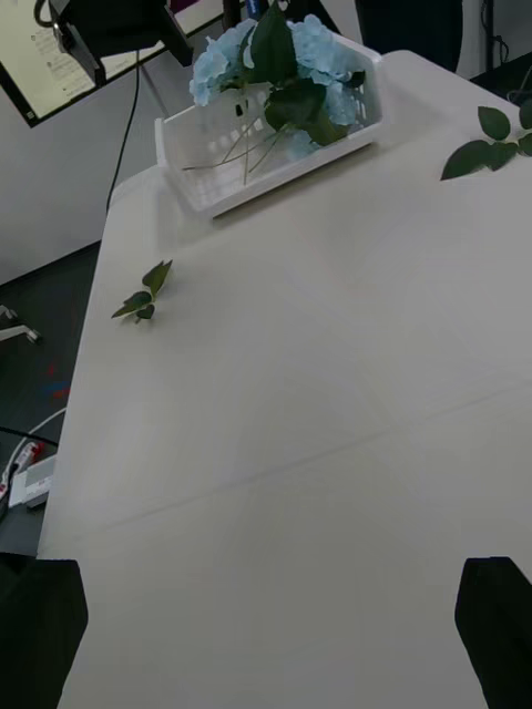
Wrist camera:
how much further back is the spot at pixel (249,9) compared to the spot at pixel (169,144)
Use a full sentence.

Relative to the spot at pixel (169,144), the spot at pixel (249,9) is further back by 18.2 centimeters.

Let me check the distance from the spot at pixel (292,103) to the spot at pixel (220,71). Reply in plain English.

Straight-line distance, the spot at pixel (292,103) to the spot at pixel (220,71): 13.7 centimeters.

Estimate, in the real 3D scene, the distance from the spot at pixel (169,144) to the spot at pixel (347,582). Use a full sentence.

The distance of the spot at pixel (169,144) from the spot at pixel (347,582) is about 75.2 centimeters.

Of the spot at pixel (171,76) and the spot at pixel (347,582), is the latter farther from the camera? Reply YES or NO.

NO.

